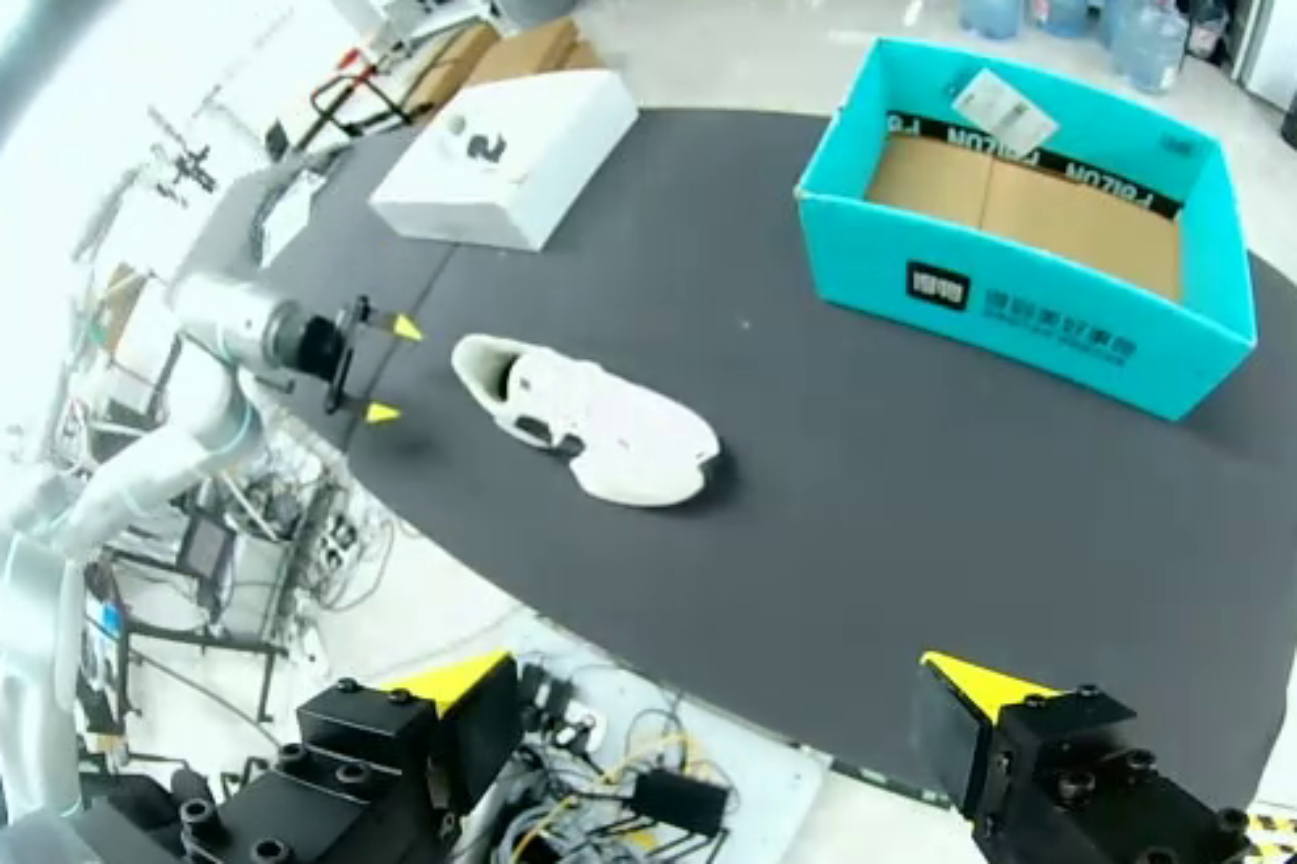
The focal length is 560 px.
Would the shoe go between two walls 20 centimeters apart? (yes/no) Yes.
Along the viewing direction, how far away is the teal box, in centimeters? Approx. 42.5 centimeters.
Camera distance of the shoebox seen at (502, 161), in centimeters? Approx. 74.9 centimeters.
